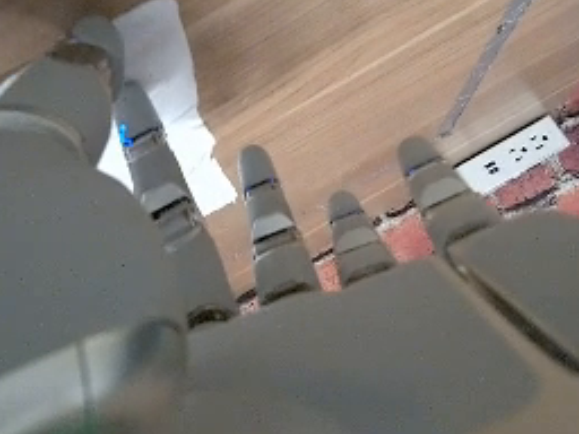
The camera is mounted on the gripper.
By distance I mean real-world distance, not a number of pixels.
The vector from the spot at 53,35 to the spot at 480,41 has a length of 27.2 cm.
The camera sees the spot at 222,114 at a depth of 22.7 cm.
The spot at 200,136 and the spot at 53,35 differ in depth, and the closer of them is the spot at 53,35.
The 3D distance between the spot at 550,132 and the spot at 292,55 comes to 59.3 cm.
Of the spot at 480,41 and the spot at 292,55, the one sitting further away is the spot at 480,41.
